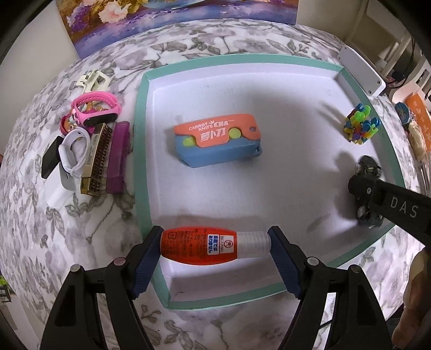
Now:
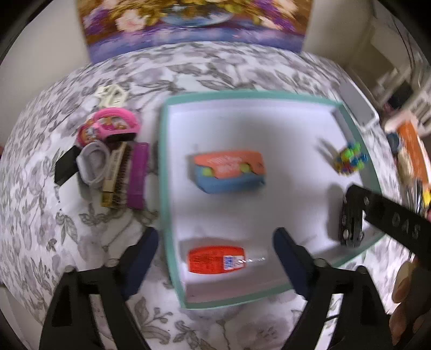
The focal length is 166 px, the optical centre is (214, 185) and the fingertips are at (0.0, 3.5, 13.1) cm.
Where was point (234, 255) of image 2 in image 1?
[221, 235]
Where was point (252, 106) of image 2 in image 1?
[243, 72]
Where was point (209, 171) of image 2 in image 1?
[191, 140]
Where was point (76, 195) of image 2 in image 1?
[58, 186]
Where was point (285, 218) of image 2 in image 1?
[288, 193]
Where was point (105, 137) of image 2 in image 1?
[83, 122]
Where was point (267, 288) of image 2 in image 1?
[271, 283]
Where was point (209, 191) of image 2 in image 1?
[194, 165]
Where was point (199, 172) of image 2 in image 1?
[180, 143]
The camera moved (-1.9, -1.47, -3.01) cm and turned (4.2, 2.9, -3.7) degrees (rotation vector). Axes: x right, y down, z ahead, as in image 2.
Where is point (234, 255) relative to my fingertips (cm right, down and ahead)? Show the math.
Match in image 1: (221, 235)
Lens distortion: too large to triangulate
Depth by eye ≈ 13.9 cm
Right of the camera ≈ 1.8 cm
Down from the camera ≈ 6.4 cm
From the fingertips = (right, down, depth) − fingertips = (1.8, 6.4, 13.9) − (0.0, 3.5, 13.1) = (1.8, 2.9, 0.8) cm
Would closing now pinch that exact spot? no
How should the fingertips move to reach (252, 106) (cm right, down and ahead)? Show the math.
Match in image 1: (243, 72)
Lens distortion: too large to triangulate
Depth by eye ≈ 21.6 cm
Right of the camera ≈ 5.4 cm
Down from the camera ≈ -11.3 cm
From the fingertips = (right, down, depth) − fingertips = (5.4, -11.3, 21.6) − (0.0, 3.5, 13.1) = (5.4, -14.8, 8.5) cm
Would closing now pinch that exact spot? no
